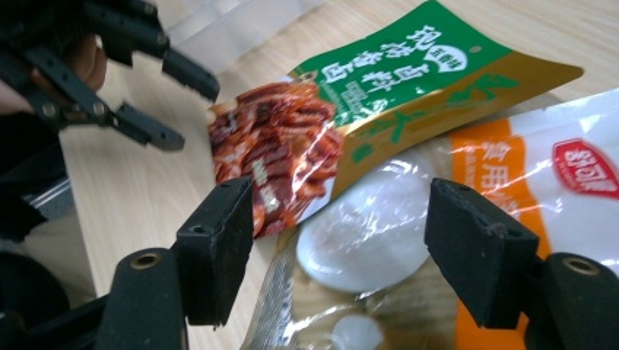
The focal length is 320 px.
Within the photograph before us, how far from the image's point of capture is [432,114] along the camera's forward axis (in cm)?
19.2

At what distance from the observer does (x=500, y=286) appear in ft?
0.22

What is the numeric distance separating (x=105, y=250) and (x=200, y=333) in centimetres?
10.9

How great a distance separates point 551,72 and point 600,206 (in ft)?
0.28

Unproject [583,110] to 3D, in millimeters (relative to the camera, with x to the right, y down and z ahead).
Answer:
(142, -34, 162)

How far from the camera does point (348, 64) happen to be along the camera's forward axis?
262 mm

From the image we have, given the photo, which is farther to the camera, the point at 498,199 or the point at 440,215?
the point at 498,199

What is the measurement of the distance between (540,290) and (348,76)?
21.5 centimetres

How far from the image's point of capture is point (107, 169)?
0.936ft

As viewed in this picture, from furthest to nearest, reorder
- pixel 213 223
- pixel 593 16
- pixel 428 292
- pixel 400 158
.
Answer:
pixel 593 16, pixel 400 158, pixel 428 292, pixel 213 223

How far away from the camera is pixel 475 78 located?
0.21 meters

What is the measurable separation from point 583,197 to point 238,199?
0.513 ft

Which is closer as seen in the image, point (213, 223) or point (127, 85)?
point (213, 223)

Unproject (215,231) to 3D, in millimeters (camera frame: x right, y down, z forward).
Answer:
(-20, 12, 69)

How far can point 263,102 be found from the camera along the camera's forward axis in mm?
260

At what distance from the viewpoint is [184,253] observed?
2.67 inches

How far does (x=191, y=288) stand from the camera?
70 millimetres

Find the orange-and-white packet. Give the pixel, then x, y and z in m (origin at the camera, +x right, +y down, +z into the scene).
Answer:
(542,191), at (0.112, 0.007, 0.150)
